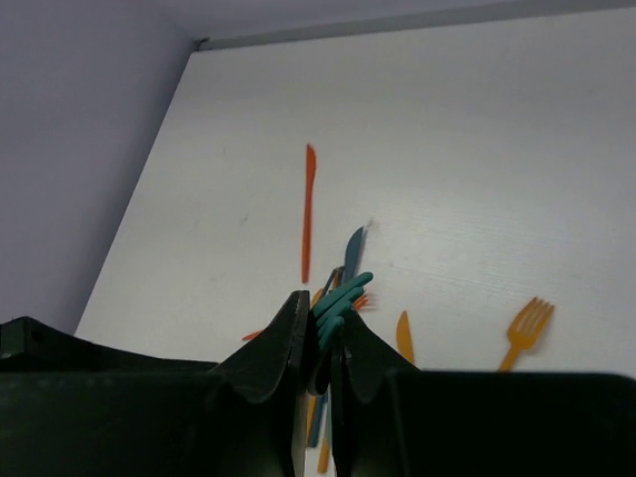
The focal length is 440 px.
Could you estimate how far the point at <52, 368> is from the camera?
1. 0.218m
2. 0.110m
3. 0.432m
1

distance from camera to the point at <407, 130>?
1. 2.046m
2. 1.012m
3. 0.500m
3

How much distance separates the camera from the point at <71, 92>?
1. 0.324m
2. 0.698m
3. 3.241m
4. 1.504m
2

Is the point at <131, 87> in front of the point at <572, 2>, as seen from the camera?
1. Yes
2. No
2

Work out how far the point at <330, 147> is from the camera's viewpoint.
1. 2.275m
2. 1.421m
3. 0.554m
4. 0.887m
3

